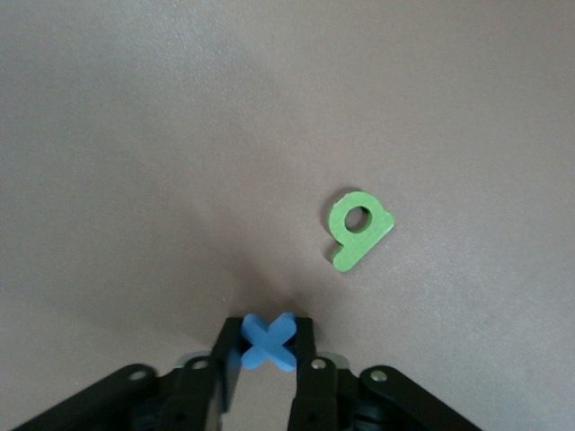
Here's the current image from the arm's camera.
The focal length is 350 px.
pixel (457,122) depth (m)	0.144
Euclidean distance pixel (457,122) to pixel (490,47) (m)	0.033
dist pixel (556,346) to pixel (453,143) (m)	0.104
